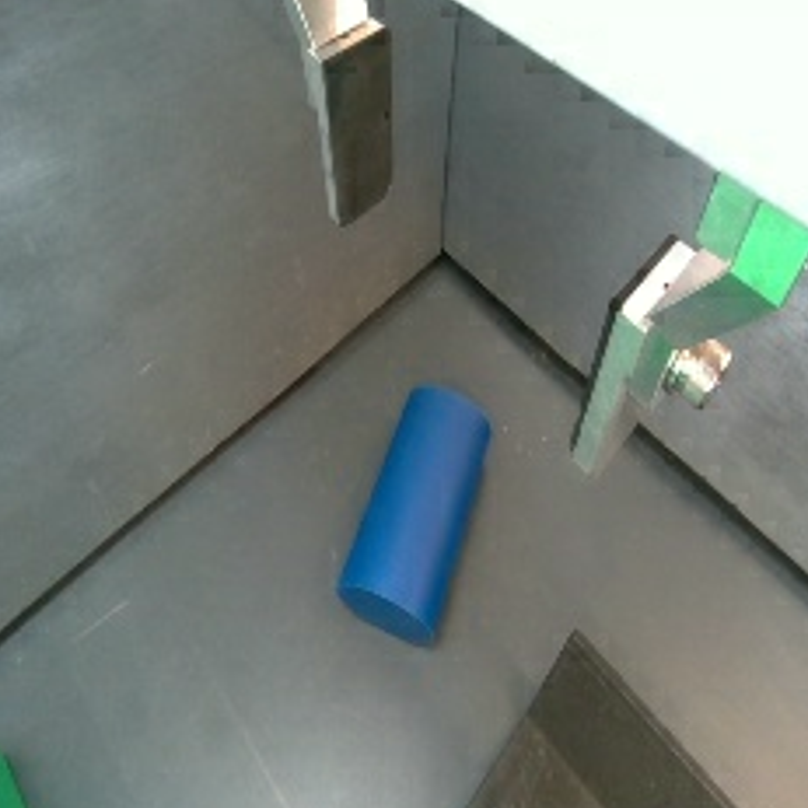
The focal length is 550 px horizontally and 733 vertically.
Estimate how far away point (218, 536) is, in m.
0.311
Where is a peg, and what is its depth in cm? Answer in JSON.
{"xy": [421, 512], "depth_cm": 27.9}
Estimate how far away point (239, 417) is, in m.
0.337
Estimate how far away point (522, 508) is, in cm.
32.1
